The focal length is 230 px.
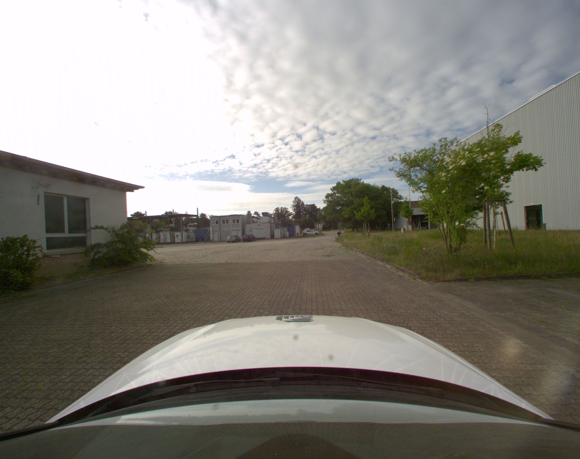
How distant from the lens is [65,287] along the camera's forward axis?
282 inches

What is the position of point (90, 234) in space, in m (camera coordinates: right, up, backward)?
(-8.80, -0.23, -10.06)

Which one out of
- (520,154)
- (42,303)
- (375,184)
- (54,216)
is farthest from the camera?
(375,184)

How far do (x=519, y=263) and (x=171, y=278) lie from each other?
10737mm

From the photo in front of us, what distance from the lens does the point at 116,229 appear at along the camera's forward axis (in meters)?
11.3

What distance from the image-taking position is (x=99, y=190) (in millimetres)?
10507

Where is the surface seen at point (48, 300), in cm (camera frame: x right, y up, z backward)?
(-600, -174, -565)

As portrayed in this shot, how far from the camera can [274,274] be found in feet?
25.8

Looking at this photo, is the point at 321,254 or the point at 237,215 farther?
the point at 237,215

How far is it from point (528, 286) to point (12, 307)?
458 inches

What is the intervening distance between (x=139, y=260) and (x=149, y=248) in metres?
0.70

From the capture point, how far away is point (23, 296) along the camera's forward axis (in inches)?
244

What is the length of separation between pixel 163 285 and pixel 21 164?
6311 mm

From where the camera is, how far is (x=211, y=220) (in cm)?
5230

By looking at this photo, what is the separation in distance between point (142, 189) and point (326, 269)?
35.6ft

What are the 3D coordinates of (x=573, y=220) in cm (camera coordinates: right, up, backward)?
(2713, 82, -2136)

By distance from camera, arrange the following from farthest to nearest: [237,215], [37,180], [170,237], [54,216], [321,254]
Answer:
[170,237] > [237,215] > [321,254] > [54,216] > [37,180]

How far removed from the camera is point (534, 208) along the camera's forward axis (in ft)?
86.1

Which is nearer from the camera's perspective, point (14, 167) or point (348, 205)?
point (14, 167)

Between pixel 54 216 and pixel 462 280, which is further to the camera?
pixel 54 216

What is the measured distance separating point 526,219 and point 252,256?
1270 inches

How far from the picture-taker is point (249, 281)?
692 centimetres

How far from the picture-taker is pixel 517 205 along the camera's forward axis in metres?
27.1
